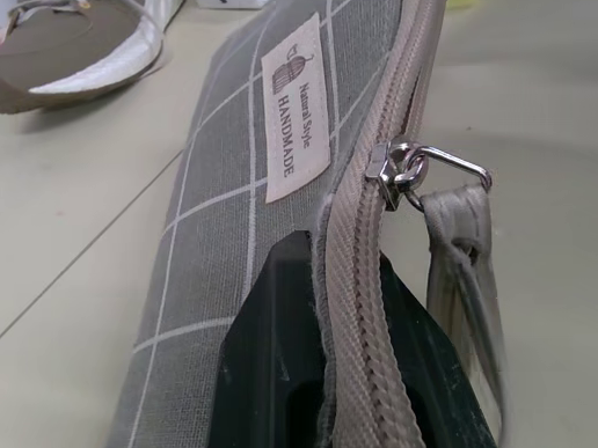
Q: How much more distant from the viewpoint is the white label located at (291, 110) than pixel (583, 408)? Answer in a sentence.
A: Depth-wise, the white label located at (291, 110) exceeds pixel (583, 408) by 26 mm.
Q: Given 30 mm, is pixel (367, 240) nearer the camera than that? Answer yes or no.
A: No.
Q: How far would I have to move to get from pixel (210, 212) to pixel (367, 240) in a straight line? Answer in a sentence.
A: Going straight from pixel (210, 212) to pixel (367, 240) covers 74 mm.
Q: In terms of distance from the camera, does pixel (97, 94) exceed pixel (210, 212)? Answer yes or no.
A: Yes.
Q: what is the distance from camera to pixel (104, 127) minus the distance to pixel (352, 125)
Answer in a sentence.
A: The range offset of pixel (104, 127) beyond pixel (352, 125) is 195 mm.
